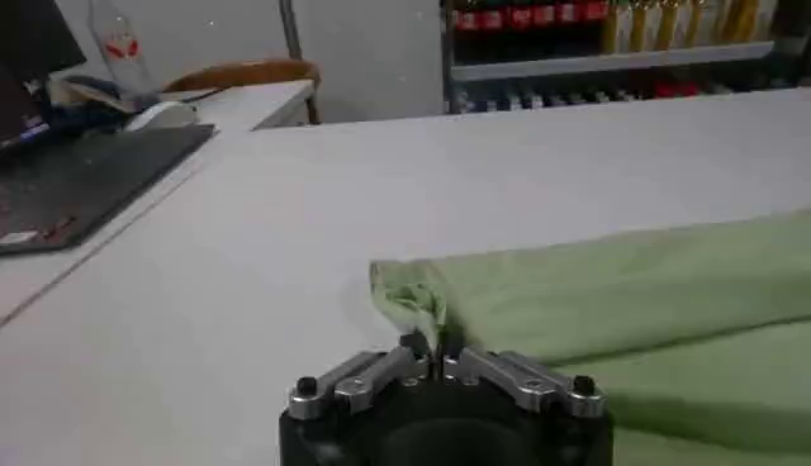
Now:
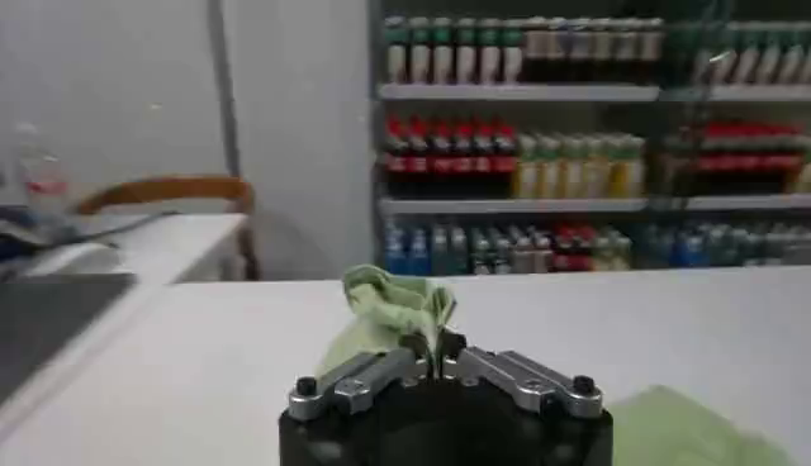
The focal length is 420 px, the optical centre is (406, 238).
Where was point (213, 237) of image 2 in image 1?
[284, 99]
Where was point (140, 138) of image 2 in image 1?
[202, 28]
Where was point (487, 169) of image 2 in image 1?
[573, 18]
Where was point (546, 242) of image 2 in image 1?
hidden
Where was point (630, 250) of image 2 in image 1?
hidden
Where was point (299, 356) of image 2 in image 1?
[382, 174]
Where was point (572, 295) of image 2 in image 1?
[689, 115]
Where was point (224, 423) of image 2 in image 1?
[314, 223]
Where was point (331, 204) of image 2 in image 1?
[397, 85]
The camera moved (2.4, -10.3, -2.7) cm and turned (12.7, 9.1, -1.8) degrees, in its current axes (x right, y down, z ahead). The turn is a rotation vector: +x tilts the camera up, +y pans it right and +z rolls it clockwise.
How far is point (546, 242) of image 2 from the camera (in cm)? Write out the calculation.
Same point in image 1: hidden, so can't triangulate
Depth ≈ 144.5 cm
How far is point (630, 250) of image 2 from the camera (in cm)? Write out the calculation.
Same point in image 1: hidden, so can't triangulate
Depth ≈ 152.8 cm
